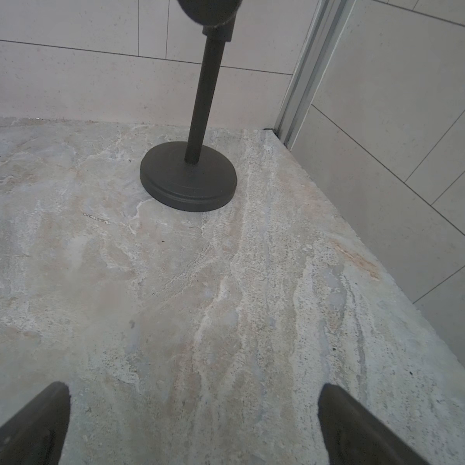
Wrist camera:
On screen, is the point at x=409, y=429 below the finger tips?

Yes.

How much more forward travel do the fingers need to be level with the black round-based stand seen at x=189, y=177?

Close to 219 millimetres.

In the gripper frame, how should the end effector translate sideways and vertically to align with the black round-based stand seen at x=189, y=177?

Go 10 millimetres to the left and 20 millimetres up.

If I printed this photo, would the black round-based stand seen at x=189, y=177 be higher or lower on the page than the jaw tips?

In the photo, the black round-based stand seen at x=189, y=177 appears higher than the jaw tips.

